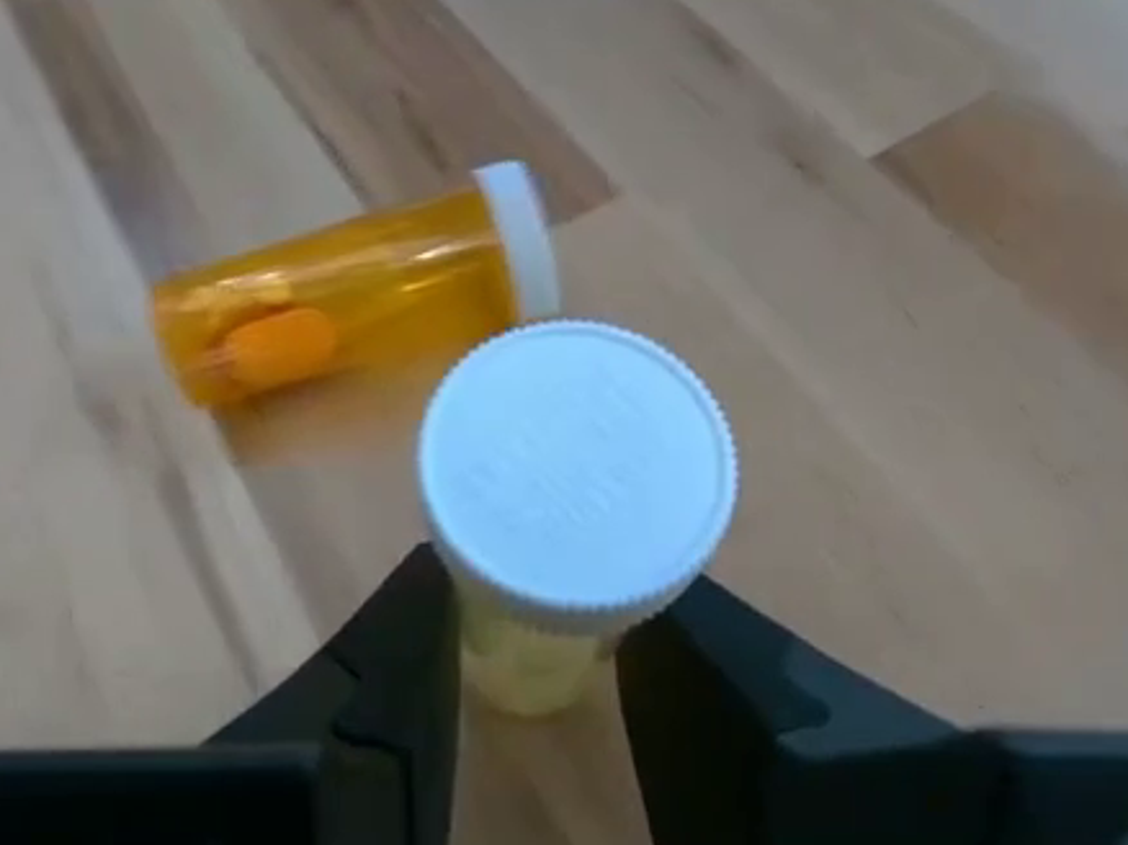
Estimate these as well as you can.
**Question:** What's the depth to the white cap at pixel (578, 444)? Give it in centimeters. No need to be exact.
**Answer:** 7 centimeters

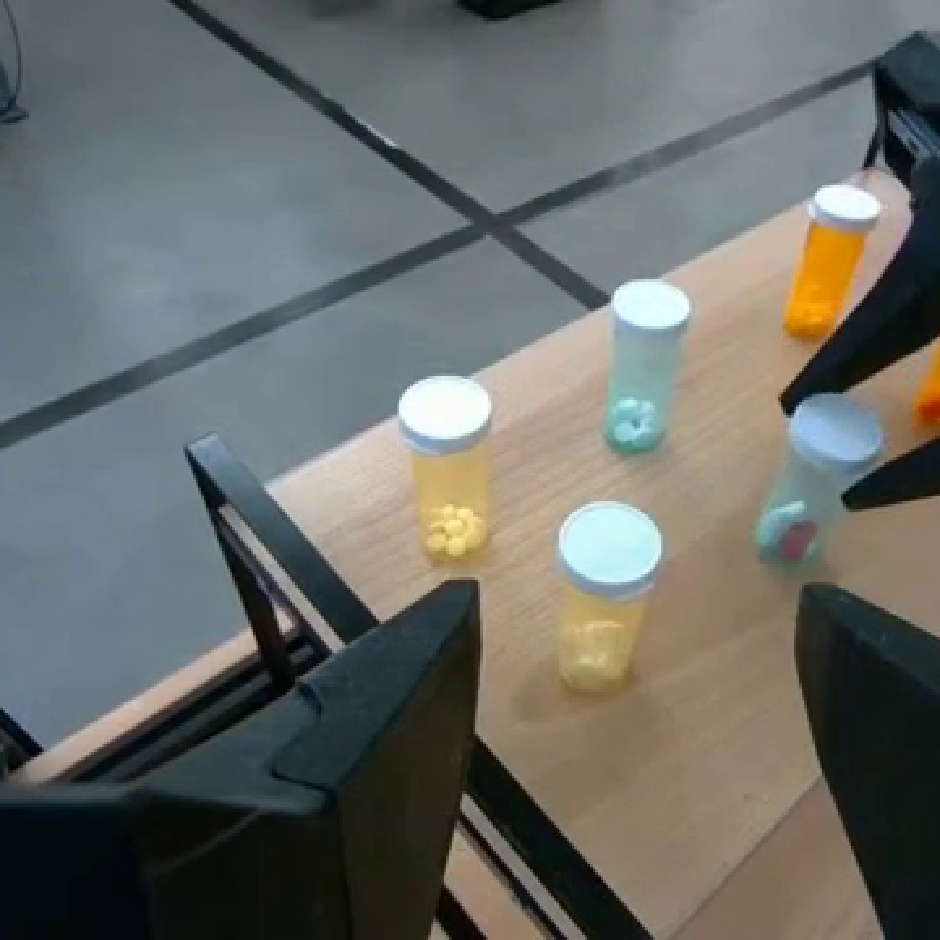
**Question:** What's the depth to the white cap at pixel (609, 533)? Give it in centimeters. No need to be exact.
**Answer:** 22 centimeters

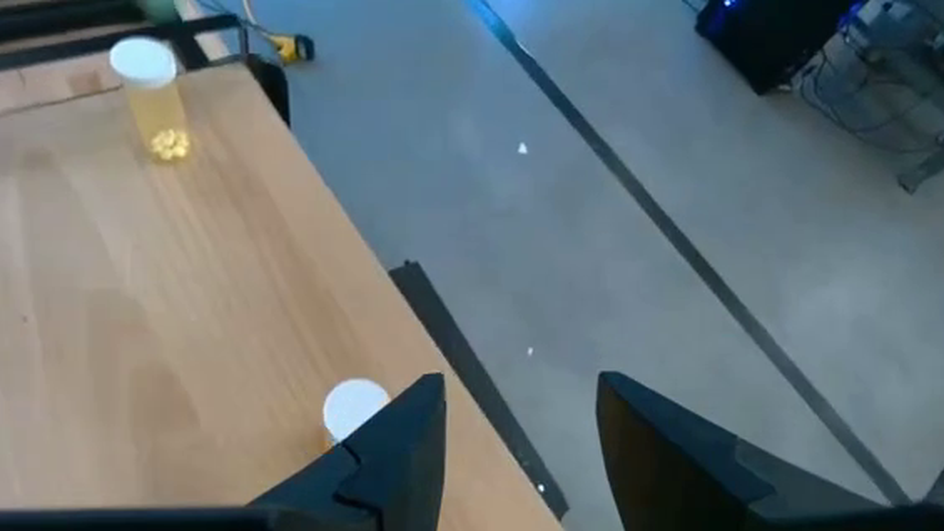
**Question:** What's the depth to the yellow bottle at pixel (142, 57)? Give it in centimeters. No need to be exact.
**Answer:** 25 centimeters

